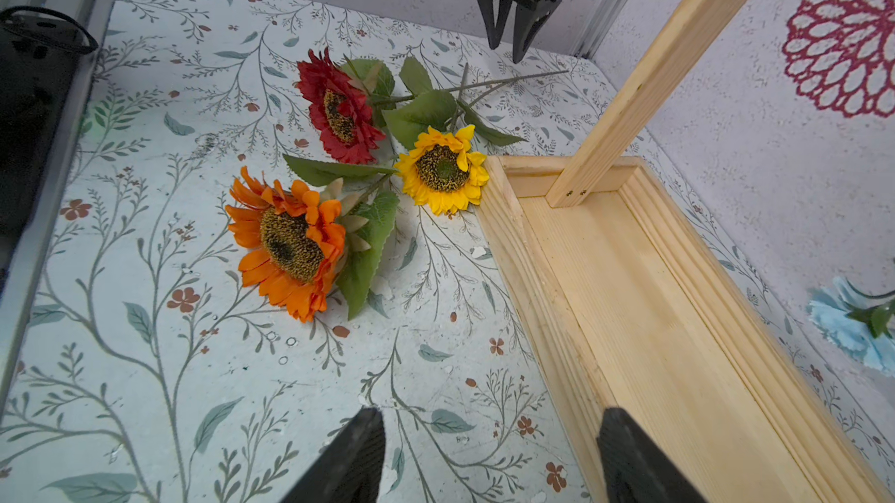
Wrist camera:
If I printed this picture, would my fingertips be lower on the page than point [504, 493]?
No
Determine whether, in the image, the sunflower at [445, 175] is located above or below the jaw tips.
Above
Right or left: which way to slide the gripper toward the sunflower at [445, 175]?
Left
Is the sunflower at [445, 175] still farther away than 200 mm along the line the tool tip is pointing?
Yes
